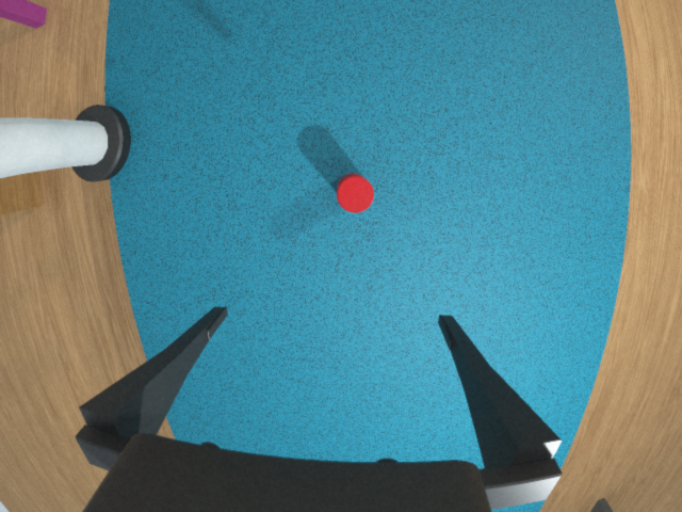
the spot at pixel (666, 232) or the cylinder at (354, 193) nearer to camera

The cylinder at (354, 193).

the spot at pixel (504, 30) or the spot at pixel (57, 33) nearer to camera

The spot at pixel (504, 30).

the spot at pixel (649, 357) or the spot at pixel (242, 128) nearer to camera

The spot at pixel (242, 128).

the spot at pixel (466, 161) or the spot at pixel (665, 324) nearer to camera

The spot at pixel (466, 161).

Any idea how far the spot at pixel (466, 161) is from the cylinder at (354, 193)?

Approx. 14.3 centimeters.

